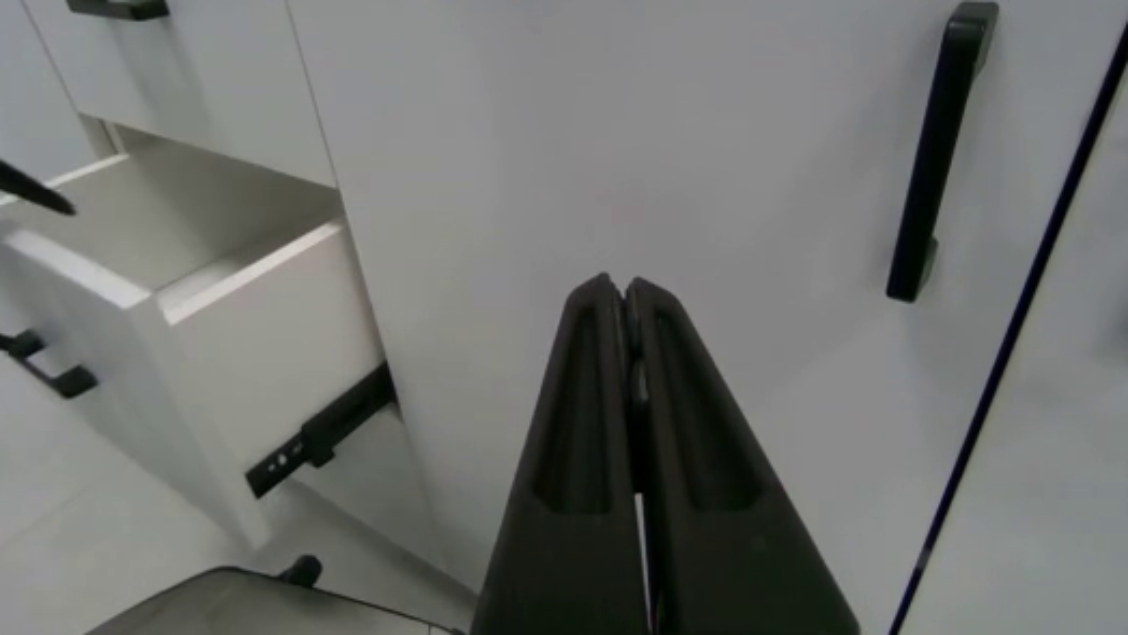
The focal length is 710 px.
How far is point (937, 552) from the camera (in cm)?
34.7
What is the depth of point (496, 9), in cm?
31.6
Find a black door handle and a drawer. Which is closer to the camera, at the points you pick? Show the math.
Black door handle: pixel (971, 24), depth ≈ 20.0 cm
Drawer: pixel (192, 74), depth ≈ 49.7 cm
Compare the depths: 20.0 < 49.7
Closer to the camera: black door handle
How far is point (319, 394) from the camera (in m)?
0.54
